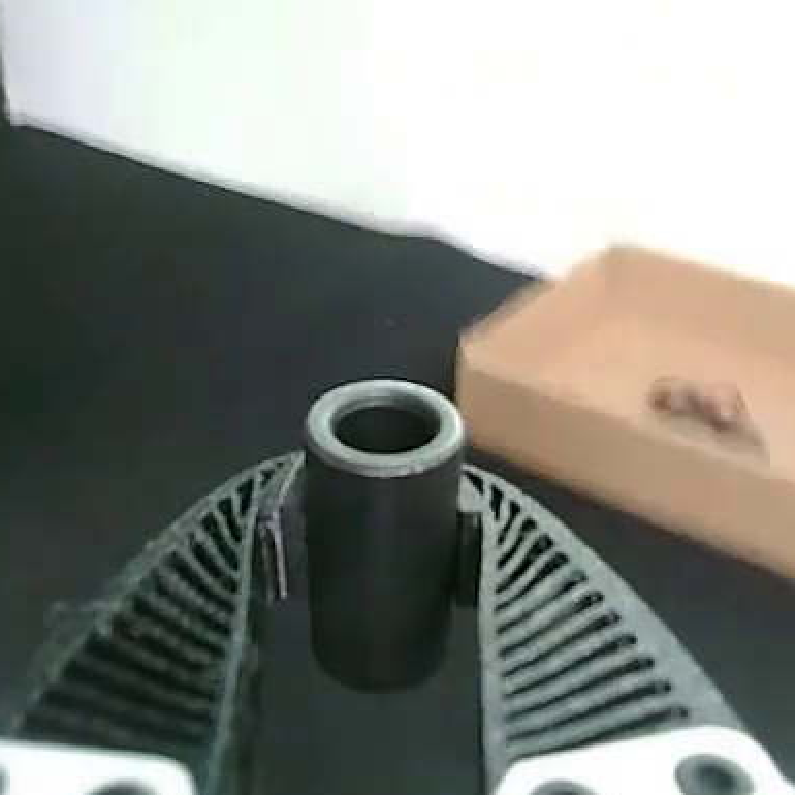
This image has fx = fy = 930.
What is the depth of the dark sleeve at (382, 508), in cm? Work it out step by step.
Real span ≈ 4.1 cm
Edges: (375, 691), (387, 379)
Span in pixels = √((387 − 375)² + (691 − 379)²) = 312 px
Distance = focal length × real span ÷ span in pixels = 930 × 4.1 ÷ 312 = 12.2 cm
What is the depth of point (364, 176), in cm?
56.8
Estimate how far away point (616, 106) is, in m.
0.475
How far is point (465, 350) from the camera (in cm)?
36.3
